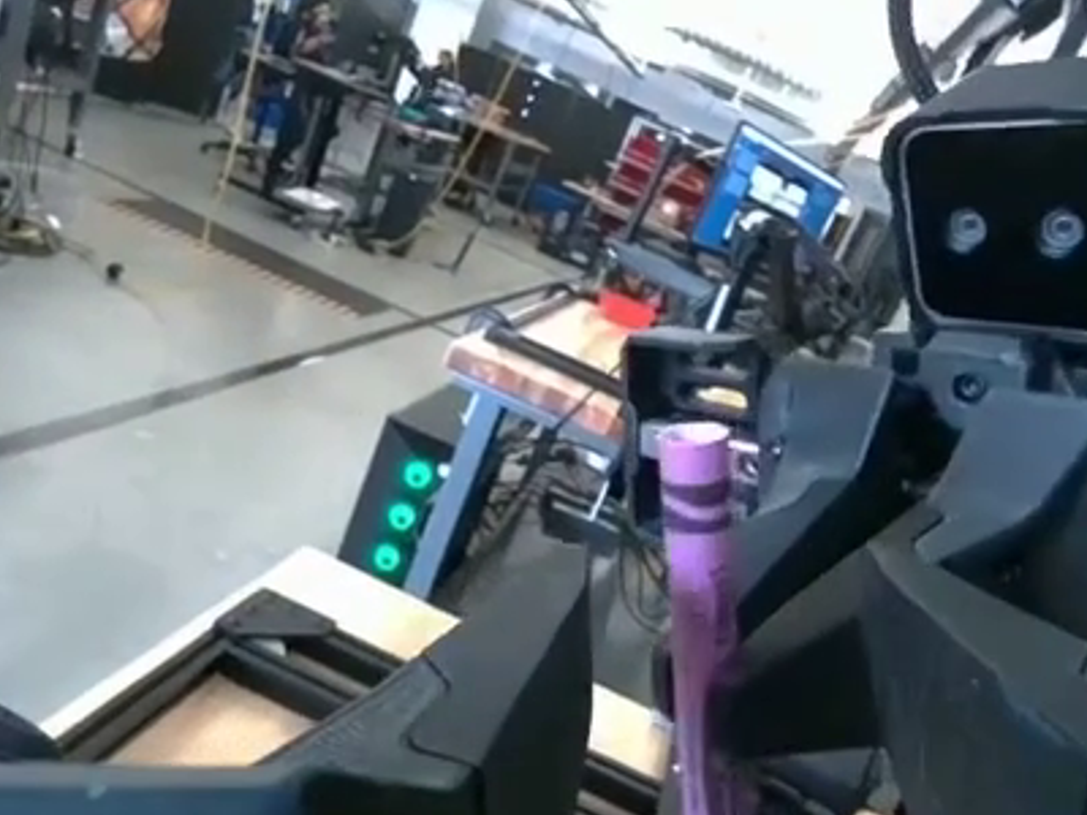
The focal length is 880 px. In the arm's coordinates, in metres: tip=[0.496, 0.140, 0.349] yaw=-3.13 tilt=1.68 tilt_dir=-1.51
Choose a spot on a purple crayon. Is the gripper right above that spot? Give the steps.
Purple crayon: at (694, 444)
Going straight down, the gripper lands at: (726, 611)
Offset right in the image: about -0.011 m
Offset up in the image: about 0.002 m
Image right, in the arm's axes = (cos(yaw), sin(yaw)) = (cos(-3.13), sin(-3.13)) = (-1.000, -0.012)
Image up, in the arm's axes = (-sin(yaw), cos(yaw)) = (0.012, -1.000)
Move = offset right * image right + offset up * image up = -0.011 * (-1.000, -0.012) + 0.002 * (0.012, -1.000) = (0.011, -0.002) m
Goal = tip + move = (0.496, 0.140) + (0.011, -0.002) = (0.507, 0.138) m
Length of the move = sqrt(0.011^2 + (-0.002)^2) = 0.011 m
Lined up (within 0.02 m)? 0.011 < 0.02, so yes
